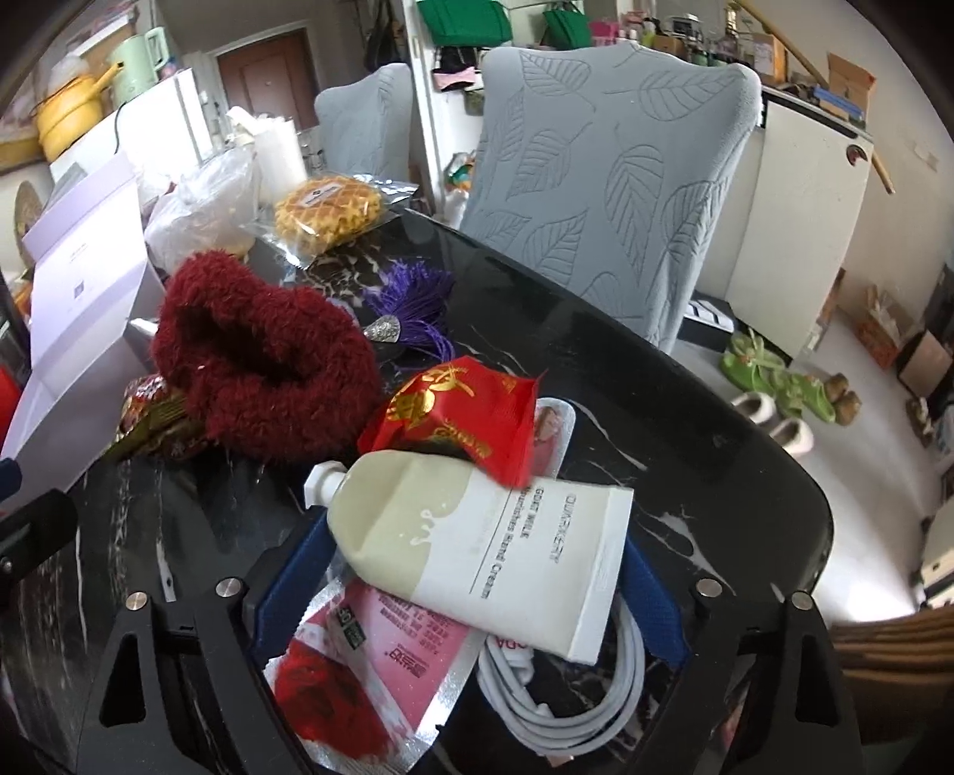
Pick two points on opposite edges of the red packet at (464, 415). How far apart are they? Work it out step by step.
Real span ≈ 4.9 cm
Opposite edges: (391, 399), (532, 431)
Apparent span = sqrt((532 - 391)^2 + (431 - 399)^2) = 145 px
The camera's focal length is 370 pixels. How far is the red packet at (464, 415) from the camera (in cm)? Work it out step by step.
Distance = focal length * real span / apparent span = 370 * 4.9 / 145 = 12.5 cm
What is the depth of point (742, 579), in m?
0.097
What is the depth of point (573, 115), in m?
0.366
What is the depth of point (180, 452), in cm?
14.5
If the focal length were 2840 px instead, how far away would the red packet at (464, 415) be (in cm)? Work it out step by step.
Distance = focal length * real span / apparent span = 2840 * 4.9 / 145 = 96.0 cm
